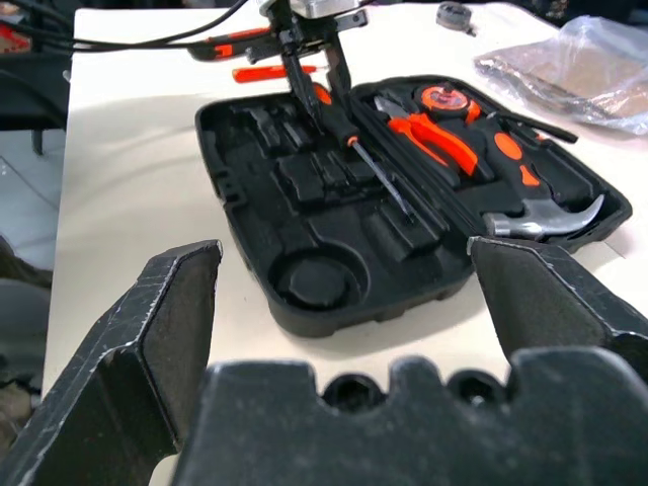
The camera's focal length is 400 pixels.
So how far away from us is the spot at pixel (91, 269) in this picture? Give it in inches. Round it.
Answer: 10 in.
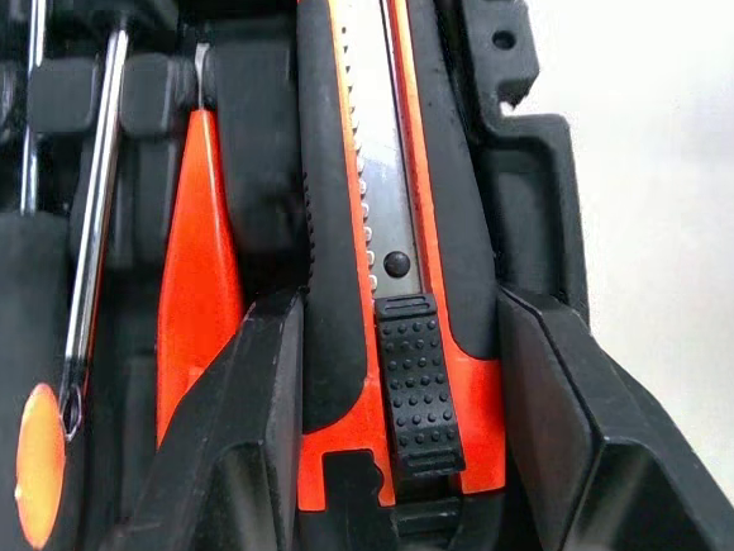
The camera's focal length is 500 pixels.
So how far away from us is the spot at pixel (271, 373) in this picture? Give it in inches. Round it.
Answer: 3 in.
